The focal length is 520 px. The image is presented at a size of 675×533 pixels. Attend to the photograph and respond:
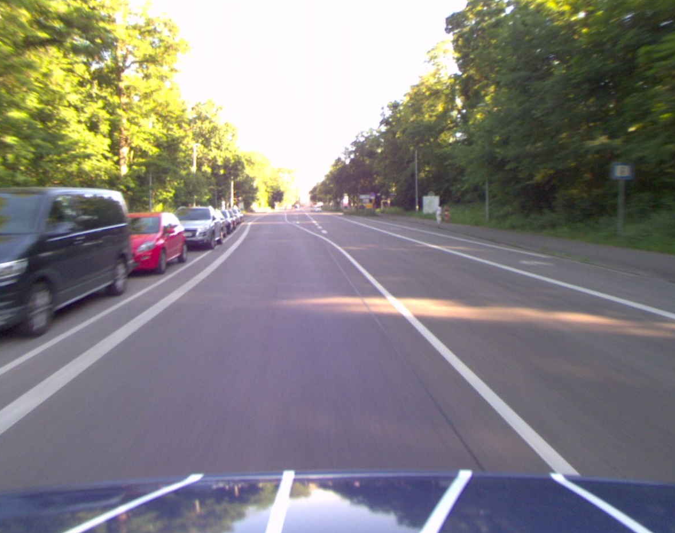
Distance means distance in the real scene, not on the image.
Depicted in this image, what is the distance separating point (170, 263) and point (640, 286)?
10.7 m

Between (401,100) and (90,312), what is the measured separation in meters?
65.1

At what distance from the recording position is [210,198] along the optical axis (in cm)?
6955

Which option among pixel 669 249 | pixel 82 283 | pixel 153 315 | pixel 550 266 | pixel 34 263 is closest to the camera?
pixel 34 263

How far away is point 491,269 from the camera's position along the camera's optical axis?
1420 cm

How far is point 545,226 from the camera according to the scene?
29091 mm

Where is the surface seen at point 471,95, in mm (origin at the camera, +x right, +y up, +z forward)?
(11376, 15081, 45505)

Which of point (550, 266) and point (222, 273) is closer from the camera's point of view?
point (222, 273)

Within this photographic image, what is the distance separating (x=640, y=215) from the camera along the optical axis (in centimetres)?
2050

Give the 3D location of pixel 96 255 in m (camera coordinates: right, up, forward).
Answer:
(-3.89, 0.19, 8.03)

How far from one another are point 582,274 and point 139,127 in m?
28.7

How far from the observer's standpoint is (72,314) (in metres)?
8.24

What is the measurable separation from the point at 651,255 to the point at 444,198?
5139cm

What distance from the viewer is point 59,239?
253 inches

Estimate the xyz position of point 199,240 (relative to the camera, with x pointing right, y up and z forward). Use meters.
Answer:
(-4.94, 0.93, 17.97)

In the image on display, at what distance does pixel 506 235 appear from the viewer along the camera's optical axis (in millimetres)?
27319

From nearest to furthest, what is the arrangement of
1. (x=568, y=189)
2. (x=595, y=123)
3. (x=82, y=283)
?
(x=82, y=283)
(x=595, y=123)
(x=568, y=189)

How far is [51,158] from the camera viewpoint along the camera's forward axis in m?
22.5

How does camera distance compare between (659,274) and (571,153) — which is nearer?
(659,274)

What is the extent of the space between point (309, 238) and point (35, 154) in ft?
40.9

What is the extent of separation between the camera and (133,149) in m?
36.2

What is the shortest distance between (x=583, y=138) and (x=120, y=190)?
87.2ft

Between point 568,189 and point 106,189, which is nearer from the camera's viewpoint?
point 106,189
